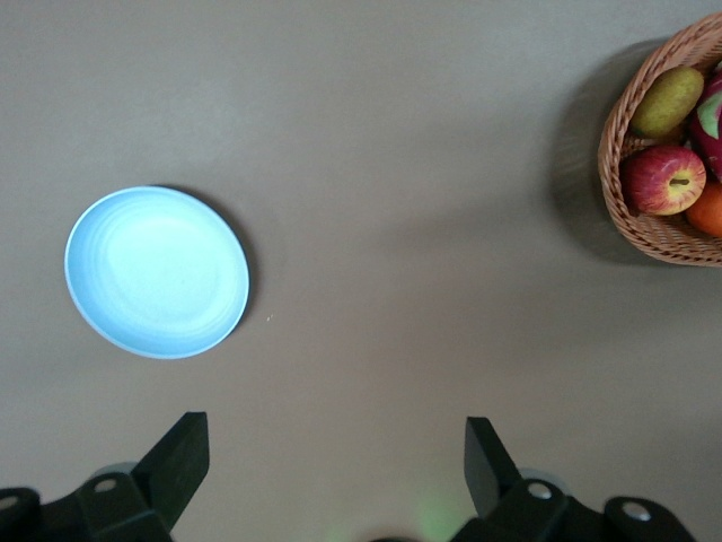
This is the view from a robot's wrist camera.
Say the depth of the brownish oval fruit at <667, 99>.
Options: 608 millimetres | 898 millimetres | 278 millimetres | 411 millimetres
411 millimetres
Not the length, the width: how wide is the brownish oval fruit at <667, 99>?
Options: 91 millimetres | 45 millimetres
45 millimetres
